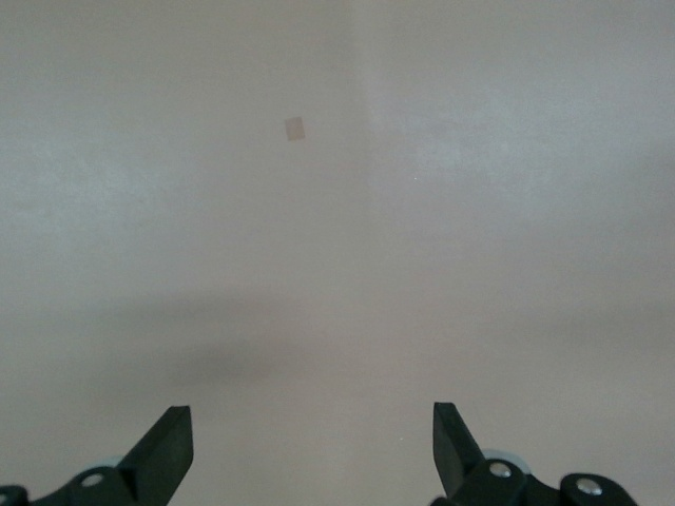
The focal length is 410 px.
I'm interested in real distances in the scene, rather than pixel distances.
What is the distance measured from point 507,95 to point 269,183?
34.7 centimetres

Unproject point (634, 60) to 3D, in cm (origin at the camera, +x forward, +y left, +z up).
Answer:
(54.7, -39.6, 26.6)

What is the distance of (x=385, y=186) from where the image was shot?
566 mm

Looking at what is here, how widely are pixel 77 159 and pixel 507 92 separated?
0.598 metres

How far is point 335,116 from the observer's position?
0.555 m

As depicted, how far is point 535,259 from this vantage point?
0.579 m

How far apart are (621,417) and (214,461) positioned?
617 mm

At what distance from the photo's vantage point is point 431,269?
1.904 ft

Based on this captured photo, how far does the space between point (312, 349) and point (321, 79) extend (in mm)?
377

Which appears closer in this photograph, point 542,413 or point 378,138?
point 378,138

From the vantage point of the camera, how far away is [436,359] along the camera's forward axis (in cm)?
59.7

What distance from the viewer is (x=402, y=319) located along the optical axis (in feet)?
1.933

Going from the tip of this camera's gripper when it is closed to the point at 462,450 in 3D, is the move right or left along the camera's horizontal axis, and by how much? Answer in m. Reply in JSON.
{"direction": "right", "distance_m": 0.045}

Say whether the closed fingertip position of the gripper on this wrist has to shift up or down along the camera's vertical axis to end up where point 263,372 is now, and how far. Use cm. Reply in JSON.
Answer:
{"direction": "down", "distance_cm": 10.7}

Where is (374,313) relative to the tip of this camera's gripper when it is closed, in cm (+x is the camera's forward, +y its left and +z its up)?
(42.4, -5.9, -1.8)

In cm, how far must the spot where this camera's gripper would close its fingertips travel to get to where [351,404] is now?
46.8

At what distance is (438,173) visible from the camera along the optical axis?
22.21 inches

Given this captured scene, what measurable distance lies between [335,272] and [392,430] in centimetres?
25.5

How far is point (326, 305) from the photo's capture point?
1.923ft

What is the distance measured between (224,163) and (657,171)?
0.602 m

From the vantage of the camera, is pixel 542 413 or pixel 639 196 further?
pixel 542 413

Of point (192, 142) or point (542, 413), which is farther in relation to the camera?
point (542, 413)

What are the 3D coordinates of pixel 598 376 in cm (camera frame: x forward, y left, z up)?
(60.0, -38.2, -17.7)

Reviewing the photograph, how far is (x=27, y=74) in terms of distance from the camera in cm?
54.7

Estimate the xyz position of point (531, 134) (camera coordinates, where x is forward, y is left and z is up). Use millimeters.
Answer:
(558, -261, 169)
